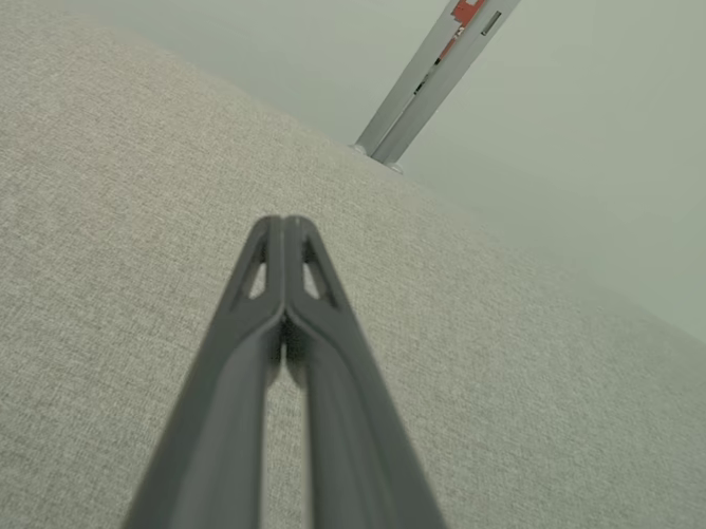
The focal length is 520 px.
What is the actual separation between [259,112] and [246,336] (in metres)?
0.370

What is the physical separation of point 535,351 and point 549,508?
0.365 feet

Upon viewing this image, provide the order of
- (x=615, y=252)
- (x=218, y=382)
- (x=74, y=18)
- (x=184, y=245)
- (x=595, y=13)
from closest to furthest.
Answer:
(x=218, y=382) < (x=184, y=245) < (x=74, y=18) < (x=595, y=13) < (x=615, y=252)

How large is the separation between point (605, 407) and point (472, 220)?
186mm

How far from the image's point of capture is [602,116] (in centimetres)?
77.5

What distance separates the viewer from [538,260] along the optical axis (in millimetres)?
504

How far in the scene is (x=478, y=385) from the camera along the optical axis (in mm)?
305

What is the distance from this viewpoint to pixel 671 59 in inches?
28.51

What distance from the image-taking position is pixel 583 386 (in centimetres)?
36.7

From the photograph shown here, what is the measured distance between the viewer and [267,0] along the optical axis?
2.152 feet

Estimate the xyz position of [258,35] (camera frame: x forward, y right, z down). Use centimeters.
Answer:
(68.5, -12.9, -32.1)

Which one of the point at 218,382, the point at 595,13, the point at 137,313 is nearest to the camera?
the point at 218,382

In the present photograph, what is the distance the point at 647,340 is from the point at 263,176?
371 millimetres

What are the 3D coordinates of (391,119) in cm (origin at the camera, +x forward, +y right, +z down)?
(77.5, 5.8, -21.7)

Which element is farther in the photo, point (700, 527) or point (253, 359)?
point (700, 527)

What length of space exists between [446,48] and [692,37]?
311 mm

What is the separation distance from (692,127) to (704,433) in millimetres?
538

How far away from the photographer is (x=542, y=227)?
0.897 metres

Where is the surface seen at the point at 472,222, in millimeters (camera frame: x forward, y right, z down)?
(483, 105, -39)

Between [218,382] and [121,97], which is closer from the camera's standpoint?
[218,382]

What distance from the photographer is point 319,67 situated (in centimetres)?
71.8

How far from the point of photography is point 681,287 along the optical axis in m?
0.975

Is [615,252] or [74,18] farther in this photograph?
[615,252]
